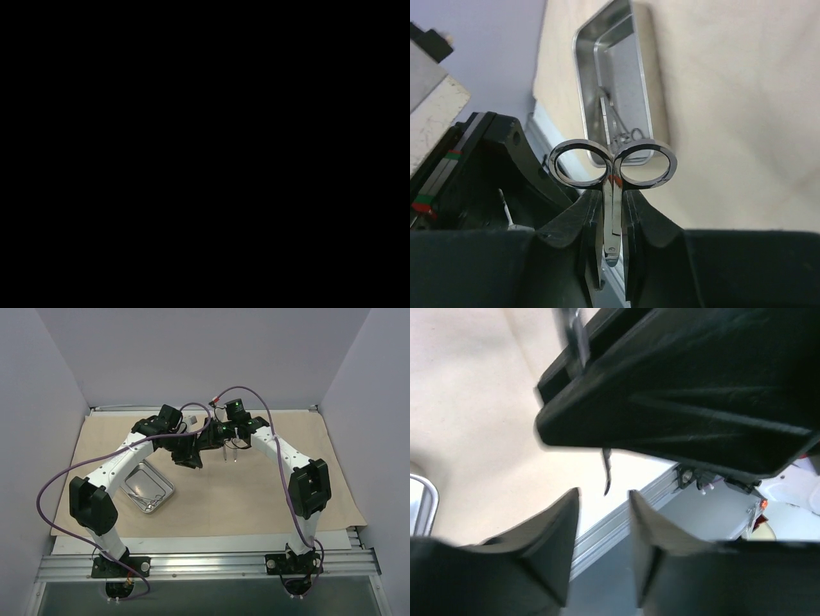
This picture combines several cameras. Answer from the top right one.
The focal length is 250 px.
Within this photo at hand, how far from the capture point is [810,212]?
0.24 m

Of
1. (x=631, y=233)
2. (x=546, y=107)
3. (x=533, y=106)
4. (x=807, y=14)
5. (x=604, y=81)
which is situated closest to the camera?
(x=631, y=233)

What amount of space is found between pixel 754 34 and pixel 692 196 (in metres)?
0.20

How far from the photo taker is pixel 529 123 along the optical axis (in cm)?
76.0

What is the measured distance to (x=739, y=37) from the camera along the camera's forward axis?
0.886 feet

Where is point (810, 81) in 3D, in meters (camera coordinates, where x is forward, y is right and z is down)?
(0.228, 0.178, -0.065)

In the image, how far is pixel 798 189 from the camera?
24.4cm

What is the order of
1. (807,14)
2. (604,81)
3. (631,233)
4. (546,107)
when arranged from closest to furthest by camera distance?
(631,233) → (807,14) → (604,81) → (546,107)

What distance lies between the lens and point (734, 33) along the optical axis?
0.27 metres

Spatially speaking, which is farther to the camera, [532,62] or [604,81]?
[532,62]

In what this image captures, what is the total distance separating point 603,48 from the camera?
449 millimetres

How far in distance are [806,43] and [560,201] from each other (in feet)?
0.83

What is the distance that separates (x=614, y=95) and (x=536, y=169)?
306 millimetres

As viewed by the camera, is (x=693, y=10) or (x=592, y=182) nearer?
(x=592, y=182)

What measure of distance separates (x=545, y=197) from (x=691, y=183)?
232 mm

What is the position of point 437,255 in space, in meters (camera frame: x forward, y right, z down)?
(0.030, -0.021, 0.012)

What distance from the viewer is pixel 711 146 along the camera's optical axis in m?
0.31

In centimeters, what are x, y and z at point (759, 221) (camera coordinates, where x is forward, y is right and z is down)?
(27.6, 15.9, 7.4)

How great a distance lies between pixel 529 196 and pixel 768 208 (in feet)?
0.80

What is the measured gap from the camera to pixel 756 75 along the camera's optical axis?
26.1 cm

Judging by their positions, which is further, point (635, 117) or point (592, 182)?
point (635, 117)

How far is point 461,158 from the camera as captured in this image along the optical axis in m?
0.12

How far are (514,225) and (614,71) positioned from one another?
0.32 metres
